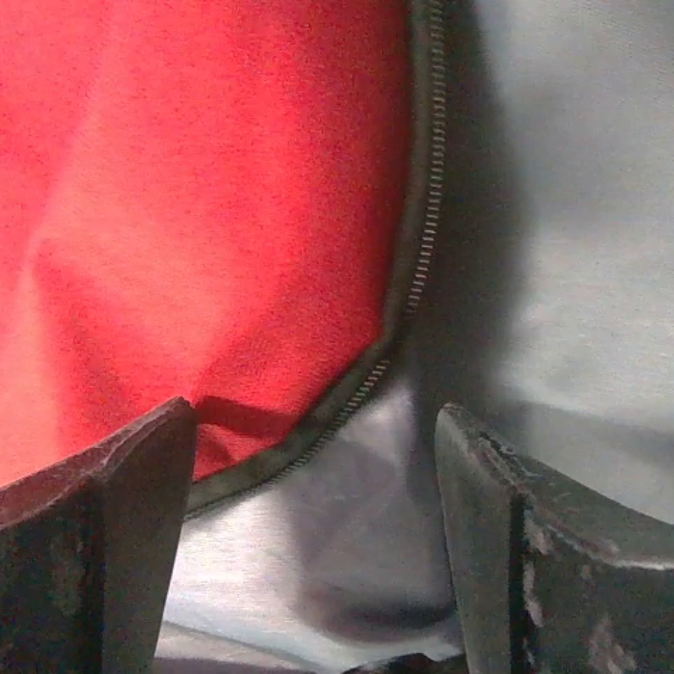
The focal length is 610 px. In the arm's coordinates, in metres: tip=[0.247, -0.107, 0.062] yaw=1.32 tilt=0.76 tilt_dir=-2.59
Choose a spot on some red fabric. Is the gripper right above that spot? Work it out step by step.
Red fabric: pixel (132, 157)
Where the gripper would land: (314, 411)
Error right in the picture ≈ -0.028 m
Error up in the picture ≈ 0.060 m
Picture right, in the arm's axes = (cos(yaw), sin(yaw)) = (cos(1.32), sin(1.32)) = (0.248, 0.969)
Picture up, in the arm's axes = (-sin(yaw), cos(yaw)) = (-0.969, 0.248)
Move = error right × picture right + error up × picture up = -0.028 × (0.248, 0.969) + 0.060 × (-0.969, 0.248) = (-0.065, -0.012) m
Target = tip + move = (0.247, -0.107) + (-0.065, -0.012) = (0.182, -0.119) m
Distance to move = √((-0.065)² + (-0.012)²) = 0.066 m
Lined up (within 0.02 m)? 0.066 ≥ 0.02, so no
